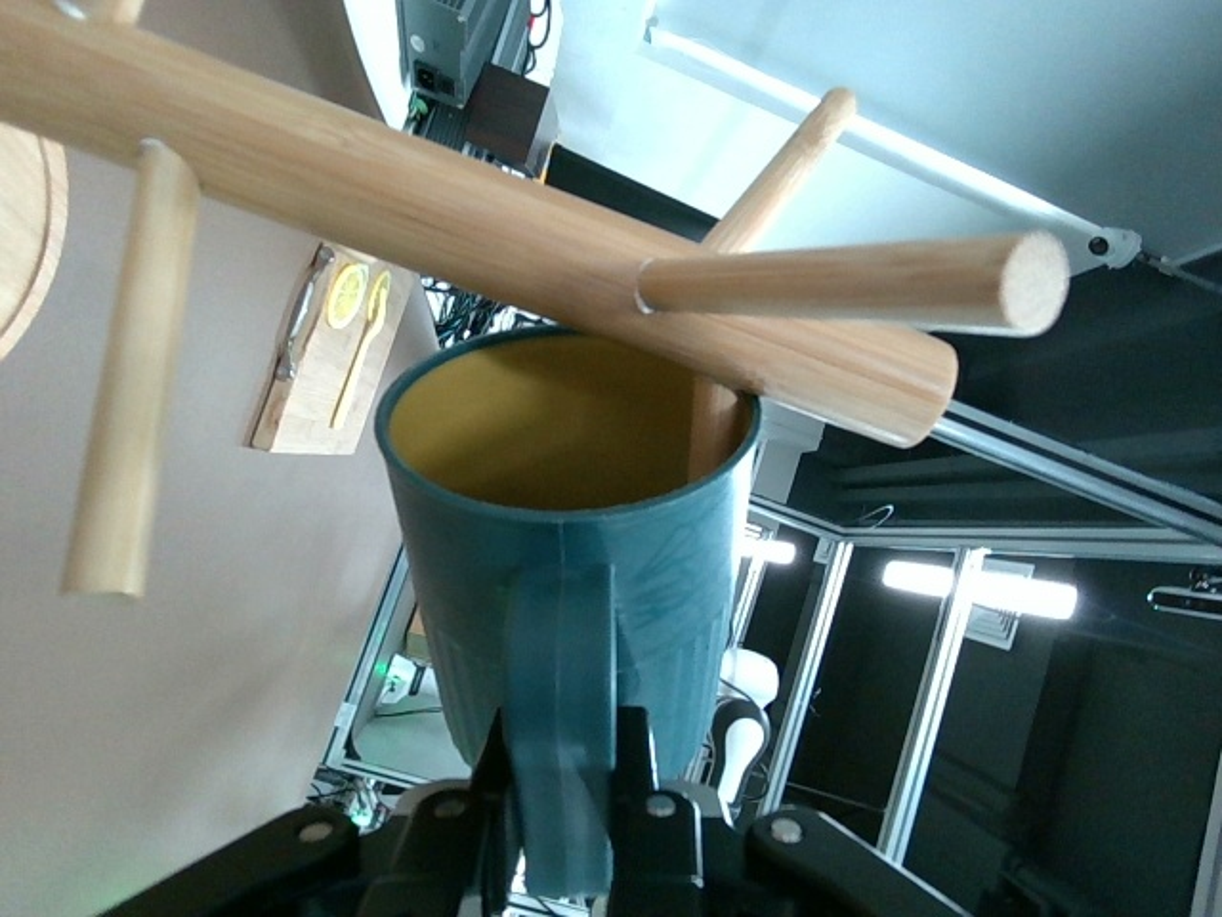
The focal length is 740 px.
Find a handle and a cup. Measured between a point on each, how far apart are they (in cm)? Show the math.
Handle: at (562, 606), depth ≈ 11.4 cm
Cup: at (569, 558), depth ≈ 12.0 cm
Gap across the image ≈ 0.7 cm
Depth gap = 12.0 − 11.4 = 0.6 cm
Straight-line distance = √(gap across the image² + depth gap²) = √(0.7² + 0.6²) = 0.9 cm
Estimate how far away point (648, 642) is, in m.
0.14
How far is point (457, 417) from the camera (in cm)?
16.6
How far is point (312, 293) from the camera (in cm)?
61.1
